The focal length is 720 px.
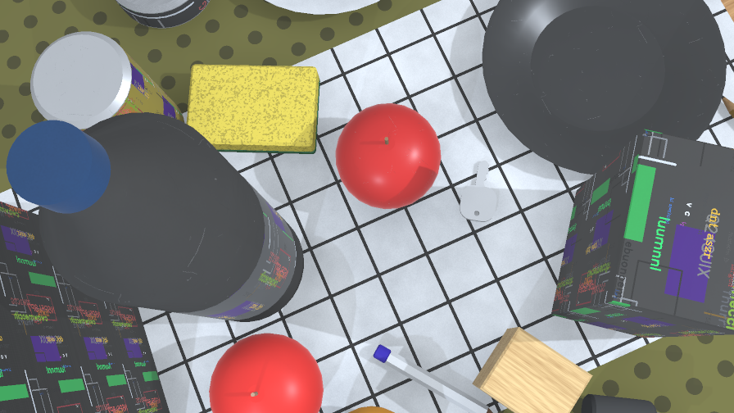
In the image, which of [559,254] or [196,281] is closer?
[196,281]

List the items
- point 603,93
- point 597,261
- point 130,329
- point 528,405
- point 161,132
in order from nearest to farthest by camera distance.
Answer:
point 161,132 < point 597,261 < point 528,405 < point 130,329 < point 603,93

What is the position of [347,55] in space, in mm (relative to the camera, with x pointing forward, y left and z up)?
(579, 15, 122)

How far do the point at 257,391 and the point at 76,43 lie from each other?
0.25 meters

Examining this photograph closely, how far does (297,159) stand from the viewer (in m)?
0.56

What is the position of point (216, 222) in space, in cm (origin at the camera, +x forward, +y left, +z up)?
(31.3, 6.5, -0.7)

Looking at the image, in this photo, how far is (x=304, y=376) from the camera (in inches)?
18.67

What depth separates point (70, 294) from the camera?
0.44 meters

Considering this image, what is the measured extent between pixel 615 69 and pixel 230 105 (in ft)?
0.98

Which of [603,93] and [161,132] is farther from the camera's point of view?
[603,93]

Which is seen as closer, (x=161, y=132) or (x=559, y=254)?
(x=161, y=132)

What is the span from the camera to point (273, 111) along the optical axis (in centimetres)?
54.6

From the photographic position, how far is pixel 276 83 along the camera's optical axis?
1.806 ft

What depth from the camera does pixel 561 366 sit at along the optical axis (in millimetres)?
466

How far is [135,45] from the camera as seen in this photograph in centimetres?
59.1

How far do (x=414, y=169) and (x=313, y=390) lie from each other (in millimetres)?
164

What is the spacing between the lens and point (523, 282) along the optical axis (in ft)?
1.76

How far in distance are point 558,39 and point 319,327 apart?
29.2 cm

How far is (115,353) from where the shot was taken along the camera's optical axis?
0.47m

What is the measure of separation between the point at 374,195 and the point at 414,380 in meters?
0.14

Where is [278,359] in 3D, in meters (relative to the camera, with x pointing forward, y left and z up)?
(0.471, 0.058, -0.100)

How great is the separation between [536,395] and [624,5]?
31.4 centimetres

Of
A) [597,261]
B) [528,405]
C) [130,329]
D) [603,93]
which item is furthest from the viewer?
[603,93]
